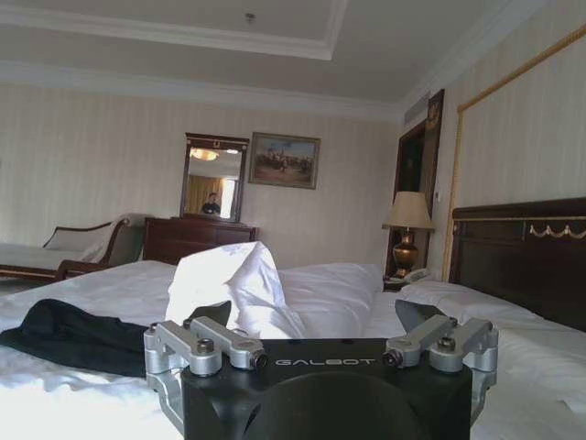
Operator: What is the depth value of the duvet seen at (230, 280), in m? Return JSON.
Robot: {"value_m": 0.808}
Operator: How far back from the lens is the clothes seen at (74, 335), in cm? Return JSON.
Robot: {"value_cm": 88.9}
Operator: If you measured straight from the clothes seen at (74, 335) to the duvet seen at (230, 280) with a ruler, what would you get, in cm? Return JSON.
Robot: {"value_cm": 43.6}
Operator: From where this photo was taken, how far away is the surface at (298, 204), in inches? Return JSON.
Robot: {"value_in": 165.5}
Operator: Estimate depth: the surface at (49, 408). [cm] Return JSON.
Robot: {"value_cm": 61.5}
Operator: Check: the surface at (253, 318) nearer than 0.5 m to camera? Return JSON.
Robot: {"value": false}
